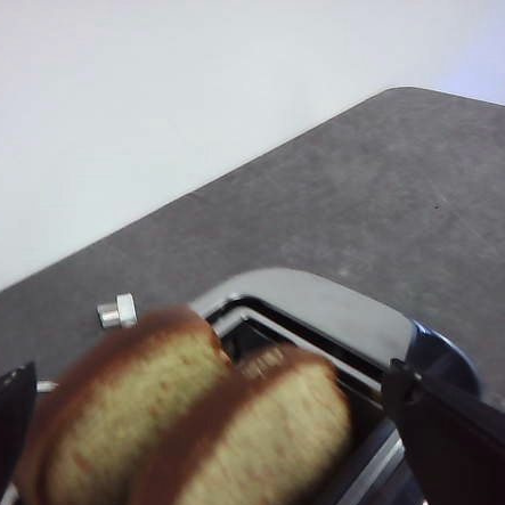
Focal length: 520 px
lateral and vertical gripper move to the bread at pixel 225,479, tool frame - Right: 0.5 cm; down: 5.9 cm.
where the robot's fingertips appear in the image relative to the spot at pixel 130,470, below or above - Above.
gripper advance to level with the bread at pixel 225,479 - 3.0 cm.
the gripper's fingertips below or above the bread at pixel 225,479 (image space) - Above.
